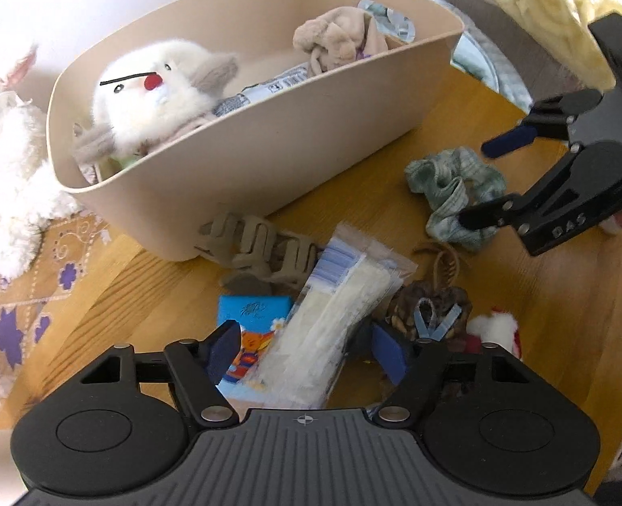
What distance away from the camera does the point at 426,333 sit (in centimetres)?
14.1

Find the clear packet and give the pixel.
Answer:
(339, 313)

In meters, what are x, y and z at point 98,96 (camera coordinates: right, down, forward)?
(-0.123, -0.093, 0.126)

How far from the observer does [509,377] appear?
0.247 feet

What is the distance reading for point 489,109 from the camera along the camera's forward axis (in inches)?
11.46

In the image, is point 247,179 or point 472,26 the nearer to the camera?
point 247,179

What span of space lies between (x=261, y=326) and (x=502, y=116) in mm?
356

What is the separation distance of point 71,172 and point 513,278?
325 millimetres

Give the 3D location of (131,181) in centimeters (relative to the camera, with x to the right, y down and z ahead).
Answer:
(-7.6, -3.1, 11.0)

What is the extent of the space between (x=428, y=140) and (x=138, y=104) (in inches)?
9.81

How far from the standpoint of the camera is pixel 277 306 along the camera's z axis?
0.184 m

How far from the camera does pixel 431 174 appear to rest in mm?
219

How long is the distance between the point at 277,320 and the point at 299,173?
0.314ft

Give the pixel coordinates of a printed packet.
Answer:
(266, 89)

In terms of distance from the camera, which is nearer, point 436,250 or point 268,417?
point 268,417

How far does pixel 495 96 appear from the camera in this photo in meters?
0.303

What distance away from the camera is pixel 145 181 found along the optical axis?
0.377 ft

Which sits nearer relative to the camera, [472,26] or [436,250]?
[436,250]

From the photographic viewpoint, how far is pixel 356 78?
13.8cm

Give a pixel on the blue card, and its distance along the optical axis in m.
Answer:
(250, 325), 0.180 m
